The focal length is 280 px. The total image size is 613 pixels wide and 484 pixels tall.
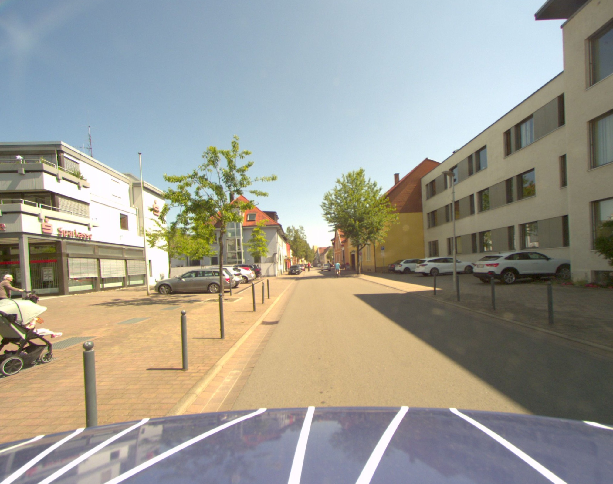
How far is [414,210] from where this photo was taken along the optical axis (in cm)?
3310

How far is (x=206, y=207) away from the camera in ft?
38.9

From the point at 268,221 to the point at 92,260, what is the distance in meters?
17.6

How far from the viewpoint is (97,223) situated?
1964cm

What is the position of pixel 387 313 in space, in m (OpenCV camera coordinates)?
(2.52, 2.22, 8.33)

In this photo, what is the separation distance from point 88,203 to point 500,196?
29.0 m

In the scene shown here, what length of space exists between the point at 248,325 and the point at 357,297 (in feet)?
19.7

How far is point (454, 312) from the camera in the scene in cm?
828

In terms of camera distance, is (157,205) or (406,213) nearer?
(157,205)

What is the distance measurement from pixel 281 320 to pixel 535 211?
17.6m

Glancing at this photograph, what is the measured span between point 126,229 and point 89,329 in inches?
742

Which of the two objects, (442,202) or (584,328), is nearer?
(584,328)

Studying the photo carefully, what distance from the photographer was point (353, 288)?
16.6 metres

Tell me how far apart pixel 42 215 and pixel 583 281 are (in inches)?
1036

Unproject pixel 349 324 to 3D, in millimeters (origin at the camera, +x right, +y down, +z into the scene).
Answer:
(1174, 2215, 7154)

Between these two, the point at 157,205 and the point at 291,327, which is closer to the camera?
the point at 291,327

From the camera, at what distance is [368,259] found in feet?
122

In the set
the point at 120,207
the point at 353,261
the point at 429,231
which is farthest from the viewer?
the point at 353,261

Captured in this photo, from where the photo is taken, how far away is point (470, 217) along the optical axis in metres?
23.6

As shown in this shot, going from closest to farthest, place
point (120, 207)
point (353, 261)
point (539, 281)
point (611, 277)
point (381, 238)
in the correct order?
point (611, 277)
point (539, 281)
point (120, 207)
point (381, 238)
point (353, 261)

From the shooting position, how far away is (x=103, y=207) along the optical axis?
70.1 ft

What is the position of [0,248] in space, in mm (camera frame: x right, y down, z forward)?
(-17660, 433, 16435)

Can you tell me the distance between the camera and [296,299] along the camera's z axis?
43.5 feet
